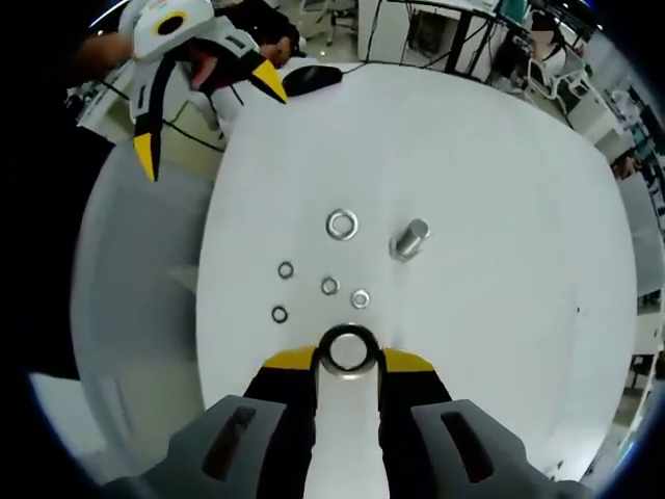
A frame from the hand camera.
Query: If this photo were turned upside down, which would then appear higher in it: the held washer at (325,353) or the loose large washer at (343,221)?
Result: The held washer
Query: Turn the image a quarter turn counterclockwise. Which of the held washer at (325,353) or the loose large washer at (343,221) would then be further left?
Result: The loose large washer
